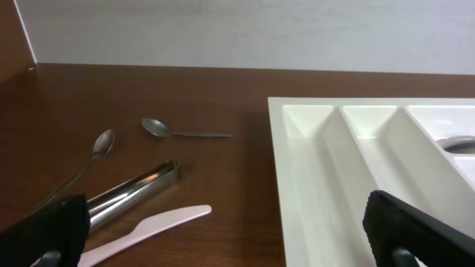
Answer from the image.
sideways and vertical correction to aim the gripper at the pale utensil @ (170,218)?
left: 5.8 cm, down: 16.1 cm
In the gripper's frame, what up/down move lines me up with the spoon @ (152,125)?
down: 14.0 cm
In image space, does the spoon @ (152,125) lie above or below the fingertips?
above
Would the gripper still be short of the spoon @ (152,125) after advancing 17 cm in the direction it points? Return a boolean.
true
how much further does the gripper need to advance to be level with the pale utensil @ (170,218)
roughly 14.4 cm
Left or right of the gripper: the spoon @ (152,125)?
left
